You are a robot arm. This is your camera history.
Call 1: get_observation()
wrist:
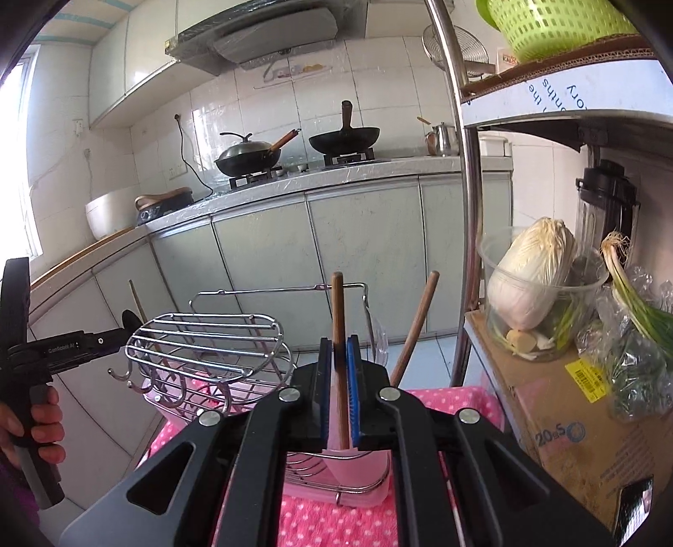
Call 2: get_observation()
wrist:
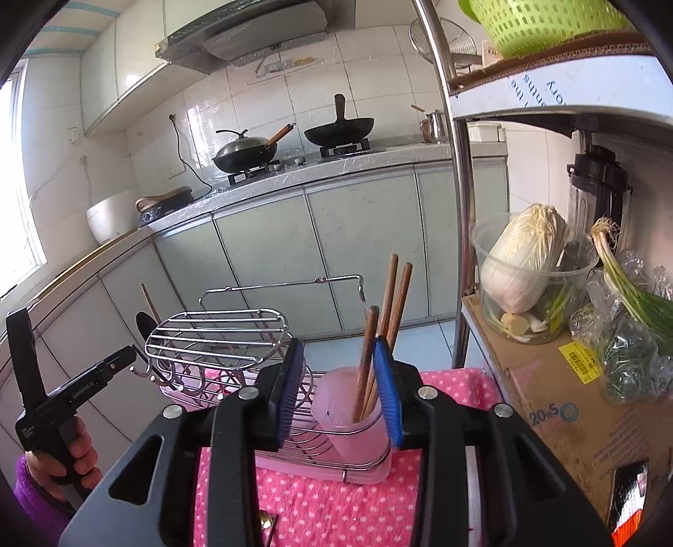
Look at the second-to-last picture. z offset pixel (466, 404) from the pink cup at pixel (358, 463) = 13.5 cm
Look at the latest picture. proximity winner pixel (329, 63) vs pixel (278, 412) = pixel (278, 412)
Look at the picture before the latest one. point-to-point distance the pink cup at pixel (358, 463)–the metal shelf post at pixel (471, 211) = 41.2 cm
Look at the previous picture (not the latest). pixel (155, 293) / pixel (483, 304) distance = 125.8 cm
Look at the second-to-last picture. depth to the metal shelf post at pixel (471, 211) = 39.8 cm
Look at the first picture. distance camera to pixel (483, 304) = 47.0 cm
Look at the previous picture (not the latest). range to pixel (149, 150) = 129.7 cm
